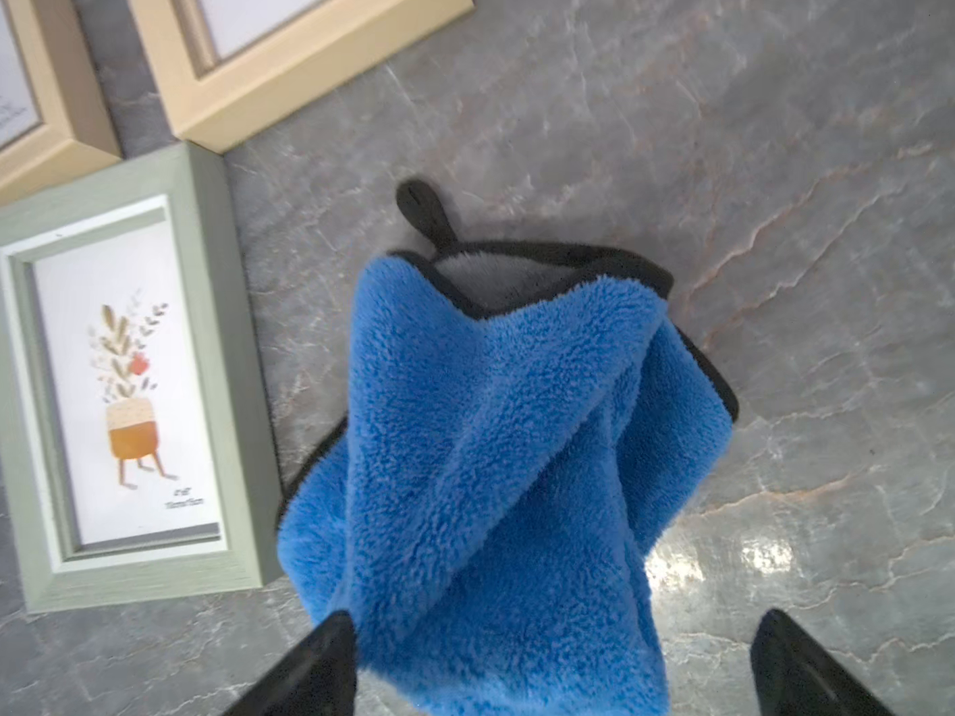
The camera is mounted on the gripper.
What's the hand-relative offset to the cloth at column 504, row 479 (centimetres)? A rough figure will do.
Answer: 2 cm to the left, 2 cm up and 3 cm forward from the fingertips.
